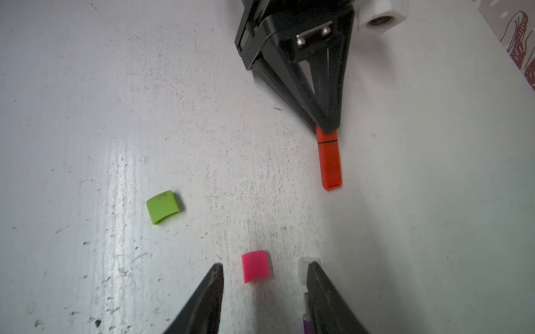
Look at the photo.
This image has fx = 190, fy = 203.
**Question:** If the image is given a quarter turn clockwise, would the green cap at (163,206) end up above or below the orange usb drive?
**Answer:** Above.

**Question:** Shifting the gripper to the camera's left: is that moving closer to the orange usb drive?
**Answer:** No.

**Question:** A person stands in front of the camera, facing it. Which of their hands, left or right, is nearer to the green cap at (163,206)?
**Answer:** Right.

**Question:** Reading the image line by line, starting at the top like a page of text, which of the loose pink cap at (256,266) or the orange usb drive comes later?
**Answer:** The loose pink cap.

